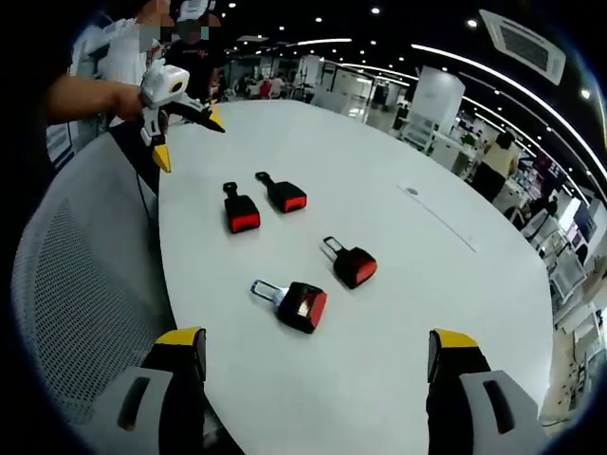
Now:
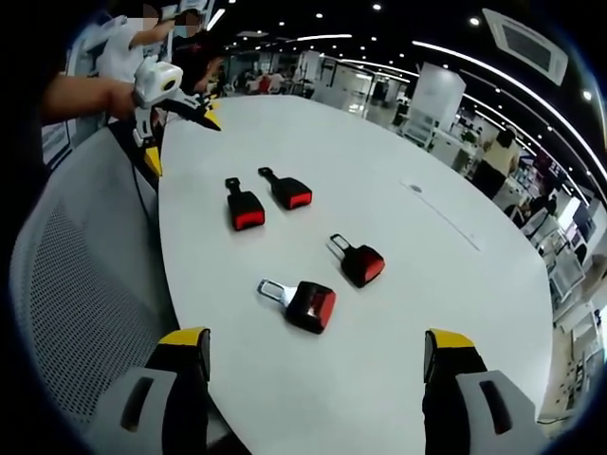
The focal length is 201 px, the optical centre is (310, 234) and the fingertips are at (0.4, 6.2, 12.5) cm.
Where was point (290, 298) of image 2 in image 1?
[282, 298]
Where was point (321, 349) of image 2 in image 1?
[315, 349]
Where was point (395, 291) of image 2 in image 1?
[389, 292]
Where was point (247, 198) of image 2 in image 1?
[243, 202]
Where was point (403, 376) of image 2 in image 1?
[399, 377]
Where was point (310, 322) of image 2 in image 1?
[301, 322]
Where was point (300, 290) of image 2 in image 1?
[291, 290]
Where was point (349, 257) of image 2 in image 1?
[341, 258]
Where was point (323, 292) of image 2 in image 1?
[314, 292]
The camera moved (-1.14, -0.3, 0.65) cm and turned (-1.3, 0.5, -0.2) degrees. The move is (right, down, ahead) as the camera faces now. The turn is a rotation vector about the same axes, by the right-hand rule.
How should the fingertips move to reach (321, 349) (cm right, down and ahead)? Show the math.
In image 1: (315, 349)
Lens distortion: too large to triangulate
Depth ~ 19.6 cm
Right of the camera ~ 1.3 cm
Down from the camera ~ 12.6 cm
Offset = (right, down, depth) - fingertips = (1.3, 12.6, 19.6) - (0.4, 6.2, 12.5) = (0.9, 6.4, 7.1) cm
Between the fingers? no
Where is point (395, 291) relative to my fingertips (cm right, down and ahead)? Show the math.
In image 1: (389, 292)
Lens distortion: small
With the camera's turn undone = (389, 292) rotated by (1.3, -0.5, 0.2) degrees = (386, 287)
Shift in x = 386 - 395 = -9 px, too small to triangulate
Depth ~ 26.6 cm
Right of the camera ~ 12.4 cm
Down from the camera ~ 8.2 cm
Offset = (right, down, depth) - fingertips = (12.4, 8.2, 26.6) - (0.4, 6.2, 12.5) = (12.0, 2.0, 14.1) cm
Between the fingers? no
